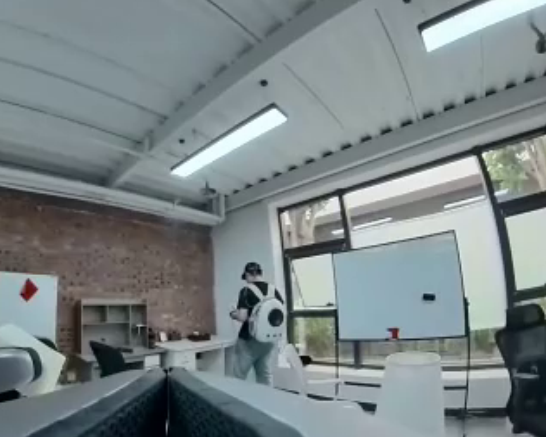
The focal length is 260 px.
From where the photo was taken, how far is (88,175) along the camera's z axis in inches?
107.73

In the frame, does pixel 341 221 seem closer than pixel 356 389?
No

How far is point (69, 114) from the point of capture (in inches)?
68.54

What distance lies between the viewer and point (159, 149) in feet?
7.45

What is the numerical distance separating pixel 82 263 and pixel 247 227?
2440mm

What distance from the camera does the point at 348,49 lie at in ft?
6.14

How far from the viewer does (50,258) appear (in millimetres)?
2071

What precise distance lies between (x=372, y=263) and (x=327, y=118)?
1466mm

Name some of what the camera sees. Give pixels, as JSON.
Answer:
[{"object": "office chair", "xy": [541, 399]}]

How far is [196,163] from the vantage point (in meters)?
2.32

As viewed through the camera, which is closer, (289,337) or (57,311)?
(57,311)

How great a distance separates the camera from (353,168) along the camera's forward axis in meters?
3.33

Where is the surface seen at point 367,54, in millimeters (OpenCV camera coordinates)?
(782, -1216, 1942)

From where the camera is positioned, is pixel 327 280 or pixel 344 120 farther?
pixel 327 280

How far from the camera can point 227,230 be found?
13.902 ft

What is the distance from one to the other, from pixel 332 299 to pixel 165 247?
95.42 inches

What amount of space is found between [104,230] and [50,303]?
134.2 cm

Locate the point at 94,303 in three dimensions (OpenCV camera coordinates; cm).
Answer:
(-188.8, 93.8, 228.0)
